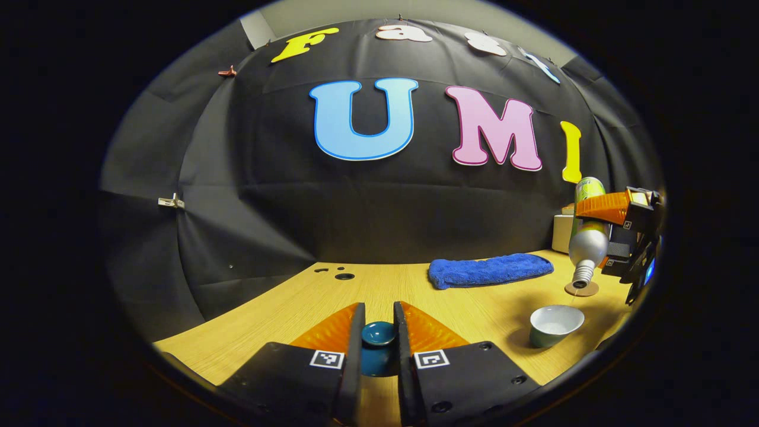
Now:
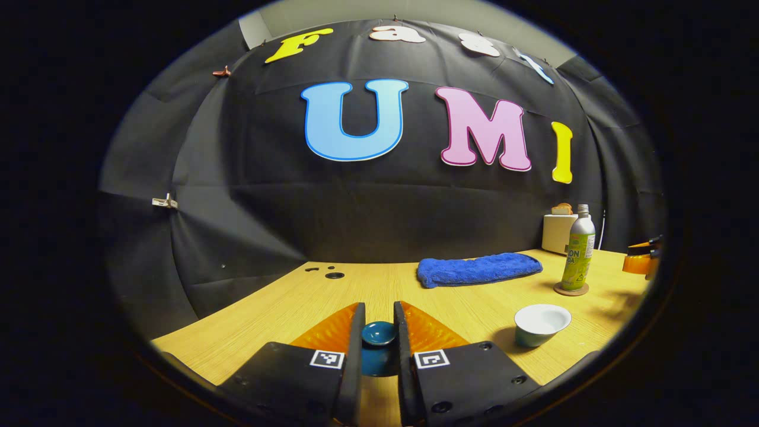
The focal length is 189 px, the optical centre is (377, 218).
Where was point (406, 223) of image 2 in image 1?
[417, 223]
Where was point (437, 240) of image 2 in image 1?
[448, 241]
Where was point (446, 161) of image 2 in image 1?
[457, 161]
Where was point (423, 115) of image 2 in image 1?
[433, 114]
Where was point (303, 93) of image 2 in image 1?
[312, 92]
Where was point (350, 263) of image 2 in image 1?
[360, 264]
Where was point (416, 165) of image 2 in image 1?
[427, 165]
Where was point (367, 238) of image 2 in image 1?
[378, 238]
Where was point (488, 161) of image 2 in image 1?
[500, 161]
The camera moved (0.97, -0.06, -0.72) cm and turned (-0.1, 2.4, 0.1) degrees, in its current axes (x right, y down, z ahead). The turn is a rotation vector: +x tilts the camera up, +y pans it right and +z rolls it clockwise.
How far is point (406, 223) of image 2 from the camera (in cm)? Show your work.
Match in image 1: (417, 223)
Lens distortion: small
Without the rotation = (417, 223) rotated by (0.1, -2.4, -0.1) degrees = (409, 223)
Disparity in x = 409 − 406 = 3 px, too small to triangulate
Estimated depth ≈ 56.9 cm
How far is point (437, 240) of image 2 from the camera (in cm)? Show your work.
Match in image 1: (448, 241)
Lens distortion: small
Without the rotation = (448, 241) rotated by (0.1, -2.4, -0.1) degrees = (439, 240)
Disparity in x = 439 − 437 = 2 px, too small to triangulate
Estimated depth ≈ 58.3 cm
